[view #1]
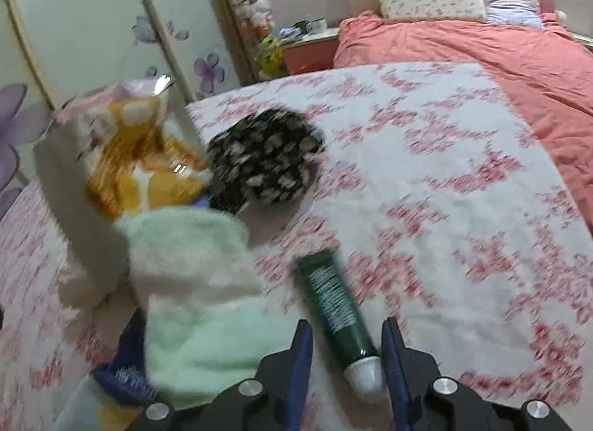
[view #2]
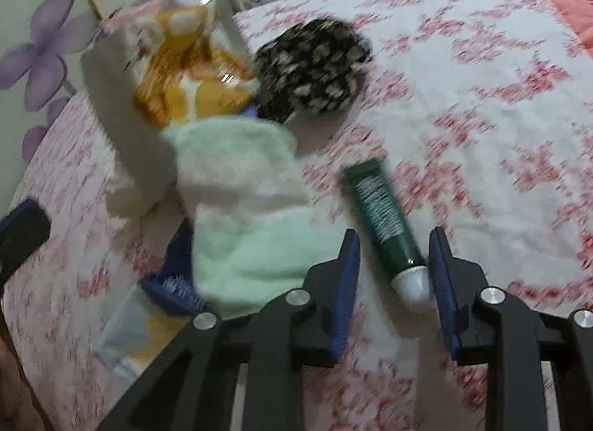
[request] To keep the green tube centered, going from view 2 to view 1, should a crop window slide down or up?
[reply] down
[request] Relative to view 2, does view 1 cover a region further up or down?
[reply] up
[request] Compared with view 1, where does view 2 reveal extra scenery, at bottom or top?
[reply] bottom
